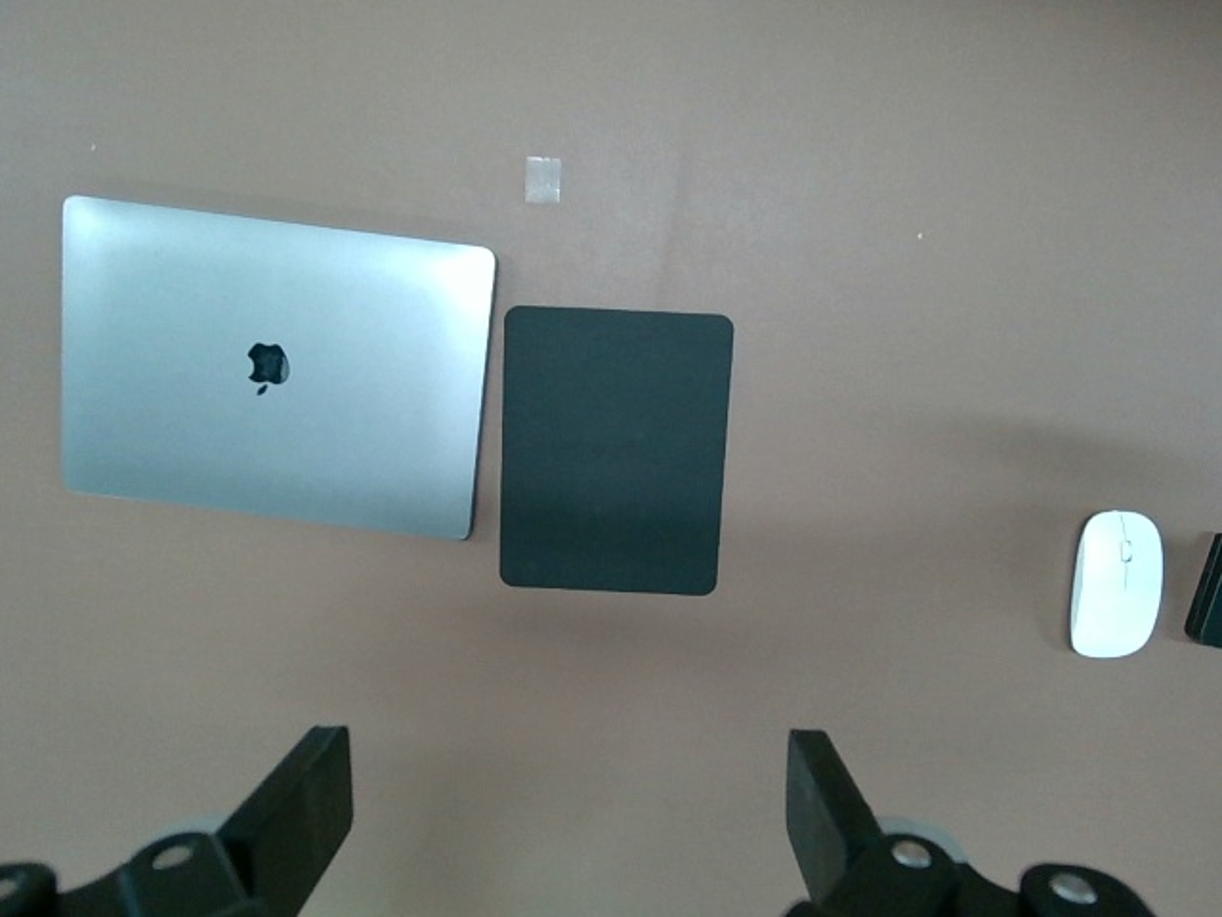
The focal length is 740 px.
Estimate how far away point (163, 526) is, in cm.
55.9
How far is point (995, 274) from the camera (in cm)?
51.7
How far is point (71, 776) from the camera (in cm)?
59.4
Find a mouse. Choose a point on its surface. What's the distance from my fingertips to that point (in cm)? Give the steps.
Where the fingertips would meet: pixel (570, 746), depth ≈ 16.4 cm
Mouse: pixel (1117, 577), depth ≈ 53.2 cm
Forward = object depth - fingertip depth = 53.2 - 16.4 = 36.8 cm
Right of the fingertips ≈ 37.4 cm
Down from the fingertips ≈ 1.8 cm
Straight-line distance = √(forward² + right² + down²) = √(36.8² + 37.4² + 1.8²) = 52.5 cm
